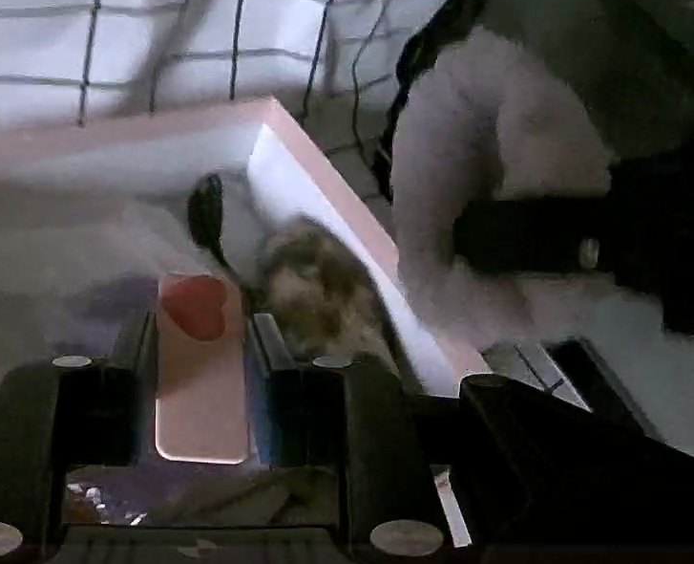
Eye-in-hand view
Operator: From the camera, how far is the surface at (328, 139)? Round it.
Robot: 45 cm
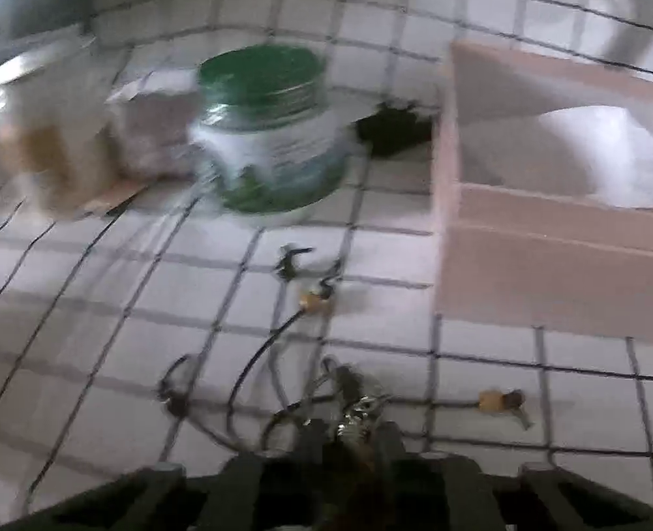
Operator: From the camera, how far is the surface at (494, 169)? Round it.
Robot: 29 cm
